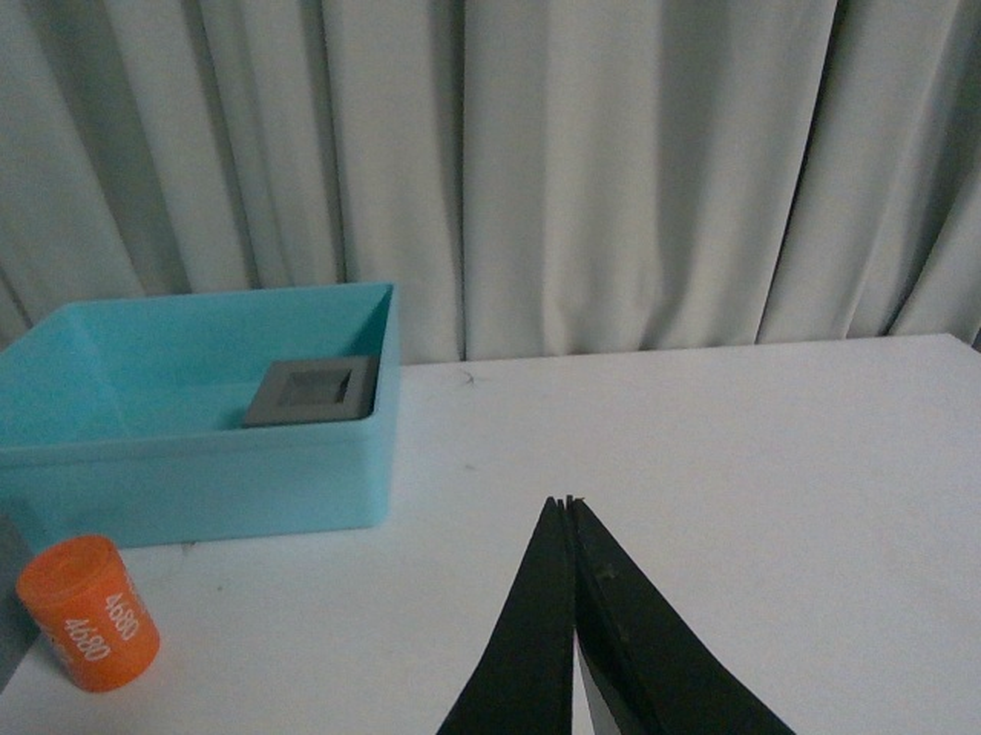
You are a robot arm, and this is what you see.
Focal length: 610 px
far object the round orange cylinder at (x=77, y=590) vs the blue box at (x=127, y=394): the blue box
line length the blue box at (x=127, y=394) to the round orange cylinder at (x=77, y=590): 14.2 inches
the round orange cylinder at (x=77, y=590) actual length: 3.7 inches
